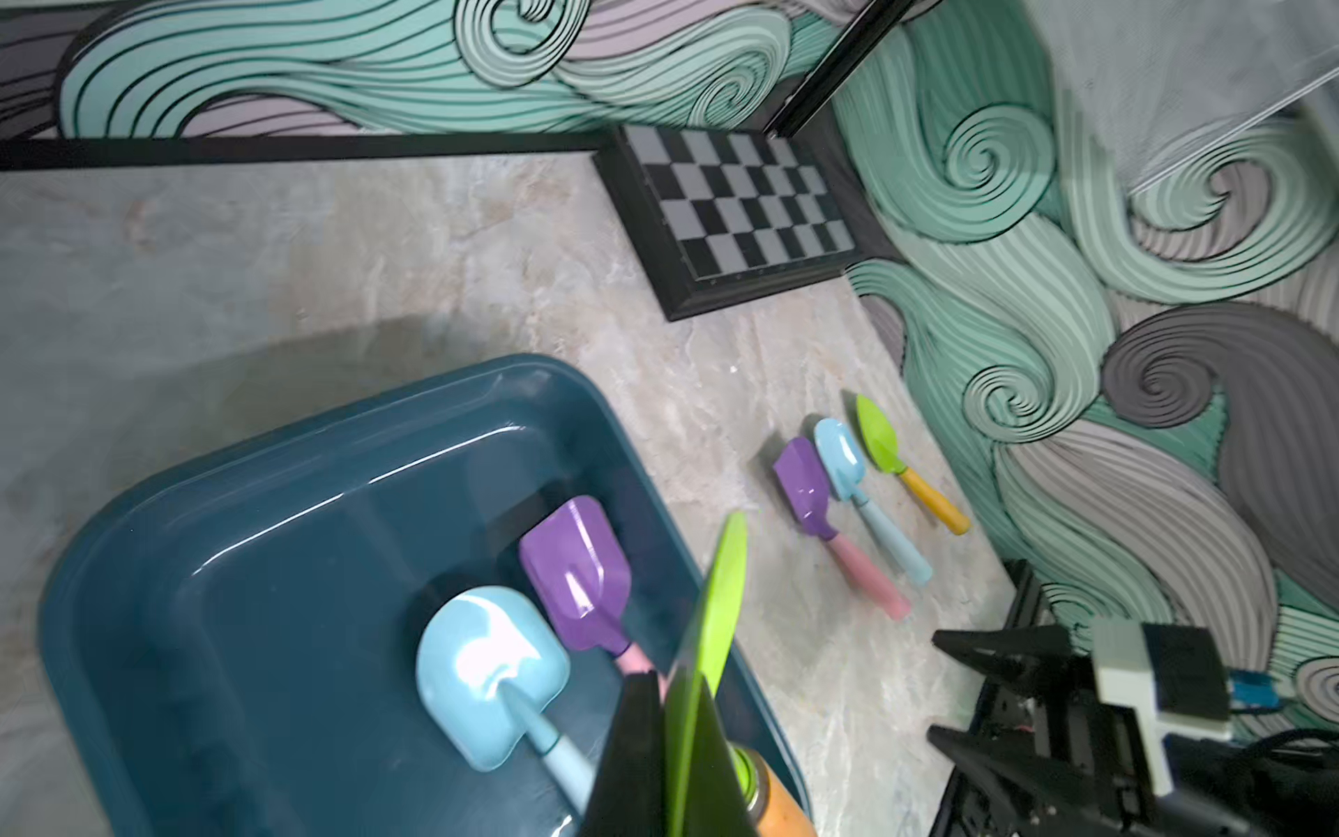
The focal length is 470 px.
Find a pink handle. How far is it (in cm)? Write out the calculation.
Position in the image: (848, 553)
Edges: (832, 538), (905, 616)
Size in pixels = √((905 - 832)² + (616 - 538)²) = 107 px
Real size ≈ 10.5 cm
Depth = focal length · real size / size in pixels = 470 · 10.5 / 107 = 46.1 cm
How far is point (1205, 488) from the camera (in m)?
0.564
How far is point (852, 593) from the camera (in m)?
0.470
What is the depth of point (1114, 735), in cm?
27.2
